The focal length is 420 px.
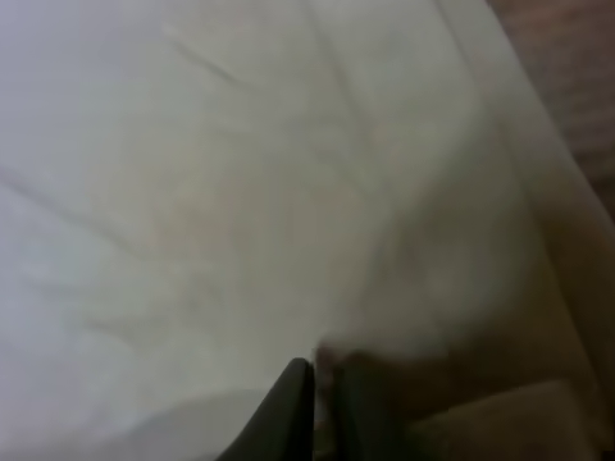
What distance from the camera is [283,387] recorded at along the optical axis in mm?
77

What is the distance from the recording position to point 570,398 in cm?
8.4

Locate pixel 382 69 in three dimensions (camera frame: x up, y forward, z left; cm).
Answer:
(4.1, 10.6, -1.9)

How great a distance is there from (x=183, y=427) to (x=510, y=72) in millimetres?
132

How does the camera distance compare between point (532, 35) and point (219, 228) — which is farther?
point (219, 228)

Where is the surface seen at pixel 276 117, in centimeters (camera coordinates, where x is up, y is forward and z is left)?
(3.2, 11.8, 0.9)

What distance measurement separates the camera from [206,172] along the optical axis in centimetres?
12.7

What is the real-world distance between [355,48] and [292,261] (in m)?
0.059

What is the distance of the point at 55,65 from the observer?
0.154 metres

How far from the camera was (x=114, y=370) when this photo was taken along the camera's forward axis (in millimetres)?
140

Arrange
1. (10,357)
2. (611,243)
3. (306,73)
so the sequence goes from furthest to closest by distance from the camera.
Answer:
(10,357) > (306,73) > (611,243)

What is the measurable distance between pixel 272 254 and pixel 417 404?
0.053 meters

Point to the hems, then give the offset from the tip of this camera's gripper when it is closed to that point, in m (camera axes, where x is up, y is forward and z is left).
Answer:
(556, 243), offset (0.032, -0.008, -0.051)

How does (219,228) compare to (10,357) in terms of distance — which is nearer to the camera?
(219,228)

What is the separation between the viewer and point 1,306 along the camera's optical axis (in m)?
0.165

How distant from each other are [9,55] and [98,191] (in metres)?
0.073

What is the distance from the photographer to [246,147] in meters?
0.122

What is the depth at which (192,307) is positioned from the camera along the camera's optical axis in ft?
0.417
